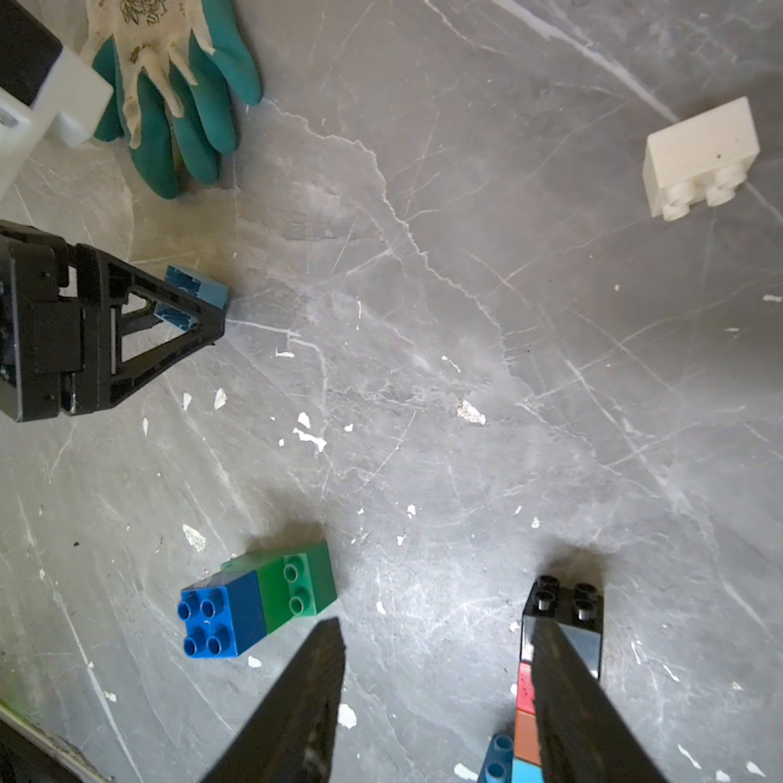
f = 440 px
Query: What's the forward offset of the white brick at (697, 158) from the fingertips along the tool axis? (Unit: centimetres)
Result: 11.5
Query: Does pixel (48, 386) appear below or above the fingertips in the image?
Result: above
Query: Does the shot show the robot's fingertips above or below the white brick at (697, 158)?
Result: below
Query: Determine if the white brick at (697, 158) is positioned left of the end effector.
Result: no
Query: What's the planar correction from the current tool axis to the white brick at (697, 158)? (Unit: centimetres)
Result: right: 9.5, then up: 8.8
